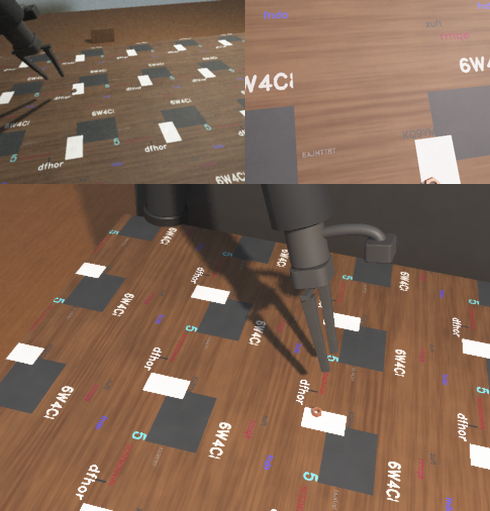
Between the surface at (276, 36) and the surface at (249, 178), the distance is 13.1 centimeters.
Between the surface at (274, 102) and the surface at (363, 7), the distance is 13.0 centimeters.
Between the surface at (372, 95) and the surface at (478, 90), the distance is 11.1 centimeters.
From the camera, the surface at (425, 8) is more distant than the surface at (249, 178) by 5.3 centimeters.
